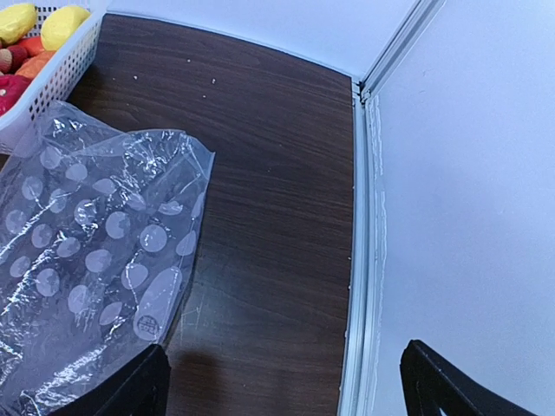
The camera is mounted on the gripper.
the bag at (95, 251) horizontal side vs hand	Left.
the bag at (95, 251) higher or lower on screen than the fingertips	Higher.
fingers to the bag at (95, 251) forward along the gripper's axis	5.1 inches.
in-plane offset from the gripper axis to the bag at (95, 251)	6.7 inches left / 1.7 inches down.
